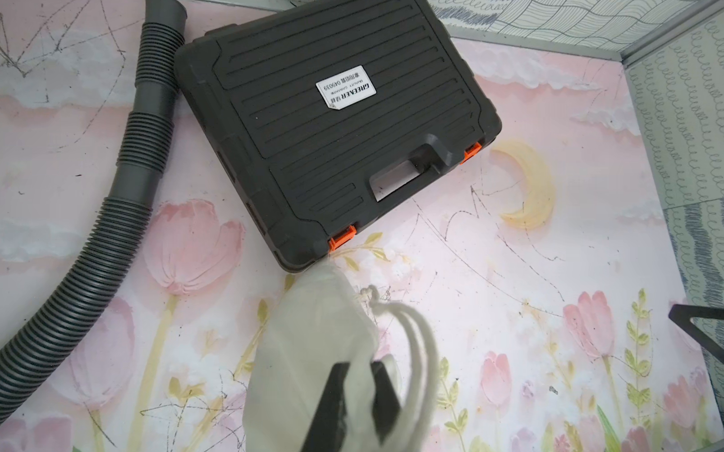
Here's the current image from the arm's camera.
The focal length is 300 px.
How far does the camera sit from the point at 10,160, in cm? 33.0
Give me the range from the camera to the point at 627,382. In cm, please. 52.5
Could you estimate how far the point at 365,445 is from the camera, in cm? 7.4
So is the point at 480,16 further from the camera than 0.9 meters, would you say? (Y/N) N.
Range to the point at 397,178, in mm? 453
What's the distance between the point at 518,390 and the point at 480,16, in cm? 60.2
